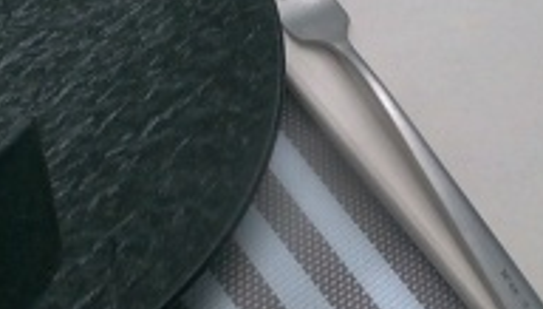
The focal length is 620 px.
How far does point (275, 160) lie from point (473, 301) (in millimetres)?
76

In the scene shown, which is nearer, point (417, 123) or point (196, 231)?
point (196, 231)

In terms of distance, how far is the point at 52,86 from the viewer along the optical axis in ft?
0.63

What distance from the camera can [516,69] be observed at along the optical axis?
22.3 cm

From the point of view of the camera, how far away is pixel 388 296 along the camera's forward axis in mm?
181

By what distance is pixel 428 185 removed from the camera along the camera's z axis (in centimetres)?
19.3

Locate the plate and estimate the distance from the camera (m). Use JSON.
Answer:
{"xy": [7, 38], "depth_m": 0.199}

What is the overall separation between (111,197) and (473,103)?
0.13m

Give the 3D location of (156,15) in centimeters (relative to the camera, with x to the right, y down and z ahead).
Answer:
(-3.6, -4.4, 20.2)

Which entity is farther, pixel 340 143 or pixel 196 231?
pixel 340 143

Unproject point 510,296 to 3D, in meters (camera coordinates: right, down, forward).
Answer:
(0.072, 0.042, 0.177)

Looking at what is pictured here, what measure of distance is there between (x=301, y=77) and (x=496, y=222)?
80 millimetres

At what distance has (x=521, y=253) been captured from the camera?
0.19 metres

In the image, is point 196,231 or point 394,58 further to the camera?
point 394,58

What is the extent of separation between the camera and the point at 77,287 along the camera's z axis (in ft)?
0.52

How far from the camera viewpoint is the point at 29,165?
0.267 feet

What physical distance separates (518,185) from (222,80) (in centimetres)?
10.4

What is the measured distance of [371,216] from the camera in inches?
7.63

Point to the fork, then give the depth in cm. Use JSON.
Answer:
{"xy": [417, 160], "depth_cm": 19.5}
